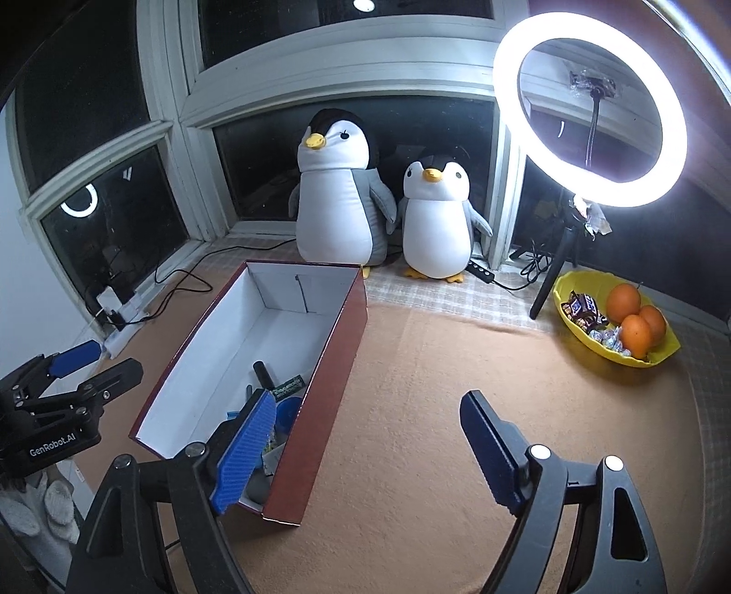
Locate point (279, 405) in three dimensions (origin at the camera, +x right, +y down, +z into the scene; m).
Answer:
(-0.107, 0.109, 0.327)

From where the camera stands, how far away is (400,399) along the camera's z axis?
13.34 inches

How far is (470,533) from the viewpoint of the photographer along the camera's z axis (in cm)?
21.5

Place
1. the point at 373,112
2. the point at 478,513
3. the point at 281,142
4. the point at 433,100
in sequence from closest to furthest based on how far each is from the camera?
the point at 478,513, the point at 433,100, the point at 373,112, the point at 281,142

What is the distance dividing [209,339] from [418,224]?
1.166ft

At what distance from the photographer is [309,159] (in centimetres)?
40.3

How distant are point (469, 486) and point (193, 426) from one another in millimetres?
355

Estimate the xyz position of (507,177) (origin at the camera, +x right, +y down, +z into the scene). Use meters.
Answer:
(0.228, -0.227, 0.375)

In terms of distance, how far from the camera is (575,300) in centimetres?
38.1

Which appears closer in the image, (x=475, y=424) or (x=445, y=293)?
(x=475, y=424)

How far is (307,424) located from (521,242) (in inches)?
19.32

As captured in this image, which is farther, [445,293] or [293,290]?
[445,293]

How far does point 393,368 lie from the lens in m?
0.371

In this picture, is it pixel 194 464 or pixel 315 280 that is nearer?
pixel 194 464

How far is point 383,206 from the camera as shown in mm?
449

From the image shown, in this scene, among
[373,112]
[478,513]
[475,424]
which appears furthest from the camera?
[373,112]

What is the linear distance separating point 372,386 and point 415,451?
0.333 feet

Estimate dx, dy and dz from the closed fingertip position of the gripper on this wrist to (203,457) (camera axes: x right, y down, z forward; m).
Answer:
(-0.051, 0.007, -0.061)

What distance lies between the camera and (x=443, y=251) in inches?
17.22

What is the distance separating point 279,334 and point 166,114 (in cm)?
61.6

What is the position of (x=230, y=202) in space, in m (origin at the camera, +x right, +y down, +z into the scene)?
(-0.372, -0.315, 0.666)

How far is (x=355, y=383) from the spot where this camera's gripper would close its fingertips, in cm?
23.7

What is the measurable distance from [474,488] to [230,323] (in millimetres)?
389

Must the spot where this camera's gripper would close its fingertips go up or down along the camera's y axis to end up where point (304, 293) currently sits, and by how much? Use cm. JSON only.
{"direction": "up", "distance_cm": 7.3}

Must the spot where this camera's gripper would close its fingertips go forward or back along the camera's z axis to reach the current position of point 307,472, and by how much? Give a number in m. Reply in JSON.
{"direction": "forward", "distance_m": 0.117}

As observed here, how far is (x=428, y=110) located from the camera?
0.383 metres

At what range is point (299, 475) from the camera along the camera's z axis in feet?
0.748
